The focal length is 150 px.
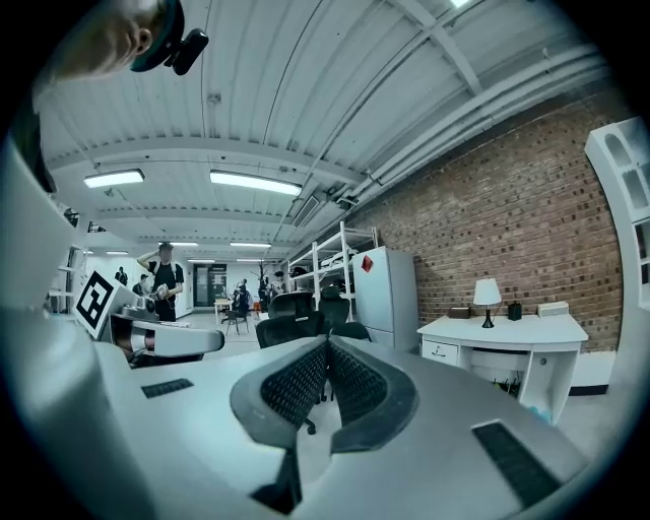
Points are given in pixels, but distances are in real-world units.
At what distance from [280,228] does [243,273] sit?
1939 mm

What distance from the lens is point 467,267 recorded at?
1.239 m

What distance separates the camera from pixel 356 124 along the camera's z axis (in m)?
1.454

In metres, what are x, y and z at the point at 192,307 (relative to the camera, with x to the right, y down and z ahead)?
(-4.580, 1.607, 4.120)

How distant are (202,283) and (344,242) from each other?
4.853m

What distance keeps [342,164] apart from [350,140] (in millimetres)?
451

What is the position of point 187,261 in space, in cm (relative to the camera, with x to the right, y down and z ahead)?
(-473.7, 4.6, 415.4)

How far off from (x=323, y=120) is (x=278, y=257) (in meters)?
4.007

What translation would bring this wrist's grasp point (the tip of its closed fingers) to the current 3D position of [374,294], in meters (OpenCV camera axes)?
(0.515, 0.310, 1.474)

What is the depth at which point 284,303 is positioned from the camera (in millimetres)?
943

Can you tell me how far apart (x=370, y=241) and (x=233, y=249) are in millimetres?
4173

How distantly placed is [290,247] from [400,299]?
12.714ft

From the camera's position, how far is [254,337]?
309.4cm

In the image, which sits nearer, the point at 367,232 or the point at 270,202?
the point at 367,232

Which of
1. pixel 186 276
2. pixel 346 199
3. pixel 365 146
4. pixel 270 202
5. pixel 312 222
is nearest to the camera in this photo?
pixel 365 146

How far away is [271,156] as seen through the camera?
1.645 meters

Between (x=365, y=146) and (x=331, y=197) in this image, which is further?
(x=331, y=197)

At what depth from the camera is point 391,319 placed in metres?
1.370

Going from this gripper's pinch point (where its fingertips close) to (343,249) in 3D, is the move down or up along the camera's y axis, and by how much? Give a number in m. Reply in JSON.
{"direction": "up", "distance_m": 0.195}

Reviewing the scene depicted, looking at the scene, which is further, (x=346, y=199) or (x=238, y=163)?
(x=346, y=199)

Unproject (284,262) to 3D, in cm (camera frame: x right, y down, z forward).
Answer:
(-130.6, 7.5, 467.9)

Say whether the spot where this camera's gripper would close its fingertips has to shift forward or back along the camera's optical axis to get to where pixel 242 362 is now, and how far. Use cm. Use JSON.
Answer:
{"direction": "back", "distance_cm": 4.1}

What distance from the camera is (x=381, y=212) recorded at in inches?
91.51

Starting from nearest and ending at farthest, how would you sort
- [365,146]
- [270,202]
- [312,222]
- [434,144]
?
[434,144]
[365,146]
[270,202]
[312,222]

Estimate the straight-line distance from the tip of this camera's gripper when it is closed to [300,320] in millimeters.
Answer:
909

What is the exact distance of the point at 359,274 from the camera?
5.908 ft

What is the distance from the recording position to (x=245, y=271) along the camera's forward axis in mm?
4508
